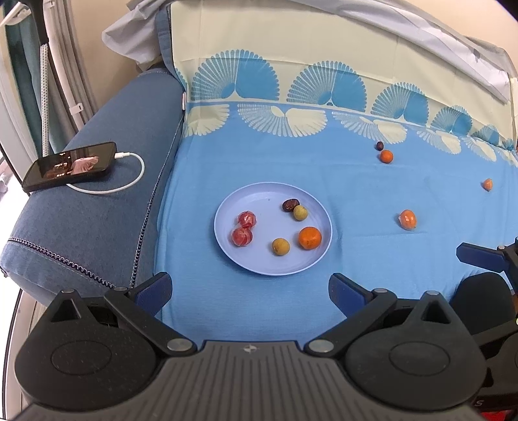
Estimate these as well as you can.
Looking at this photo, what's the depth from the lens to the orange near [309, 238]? 37.0 cm.
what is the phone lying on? it's lying on the dark blue-grey padded surface on the left.
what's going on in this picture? a black gripper is held over a bed with a blue sheet, where small round fruit-like items sit on a plate and around it, and a phone with a white cable rests off to the left.
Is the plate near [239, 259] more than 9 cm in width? Yep.
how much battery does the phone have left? i can't tell the phone's battery level from this photo.
